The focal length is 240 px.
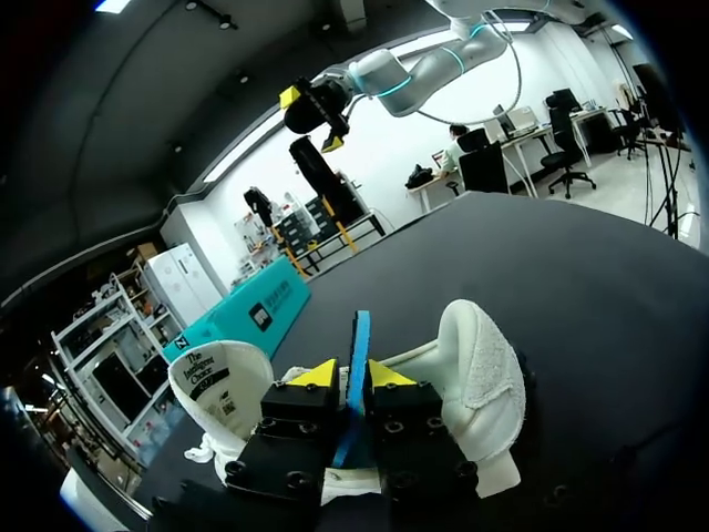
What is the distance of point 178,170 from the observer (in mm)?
2729

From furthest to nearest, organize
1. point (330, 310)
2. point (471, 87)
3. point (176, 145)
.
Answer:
1. point (176, 145)
2. point (471, 87)
3. point (330, 310)

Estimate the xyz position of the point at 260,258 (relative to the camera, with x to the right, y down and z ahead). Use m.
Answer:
(-1.425, -0.202, 3.454)

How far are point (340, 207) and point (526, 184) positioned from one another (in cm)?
240.0

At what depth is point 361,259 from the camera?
78.9 cm

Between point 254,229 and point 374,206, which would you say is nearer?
point 374,206

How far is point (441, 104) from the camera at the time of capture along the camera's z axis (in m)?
2.387

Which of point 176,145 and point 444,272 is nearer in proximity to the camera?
point 444,272

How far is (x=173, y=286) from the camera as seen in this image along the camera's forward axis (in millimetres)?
2338

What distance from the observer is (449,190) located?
8.474 ft

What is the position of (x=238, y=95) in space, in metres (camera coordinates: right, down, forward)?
(-1.587, -2.456, 2.289)

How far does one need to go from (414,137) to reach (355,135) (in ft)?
2.589

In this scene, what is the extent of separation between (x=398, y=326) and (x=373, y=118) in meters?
3.119

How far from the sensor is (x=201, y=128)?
2.452m

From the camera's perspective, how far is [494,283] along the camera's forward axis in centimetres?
27.2

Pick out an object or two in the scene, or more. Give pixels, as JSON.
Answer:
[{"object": "insole", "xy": [360, 334]}]

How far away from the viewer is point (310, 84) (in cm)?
28.7

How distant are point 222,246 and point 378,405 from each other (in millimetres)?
3908
